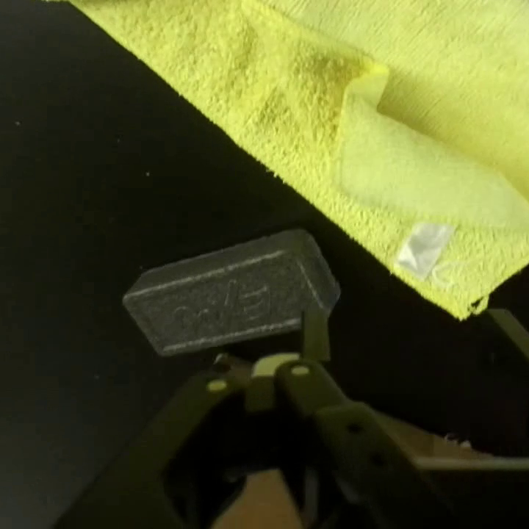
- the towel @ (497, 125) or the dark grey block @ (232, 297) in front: the towel
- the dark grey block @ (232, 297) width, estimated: 6cm
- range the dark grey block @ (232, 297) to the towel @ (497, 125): 17cm
